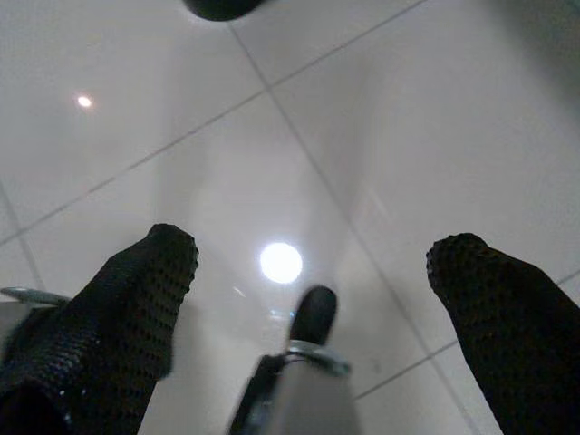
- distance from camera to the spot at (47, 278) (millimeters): 659
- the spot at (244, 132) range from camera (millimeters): 672
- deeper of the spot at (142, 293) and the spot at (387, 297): spot at (387, 297)
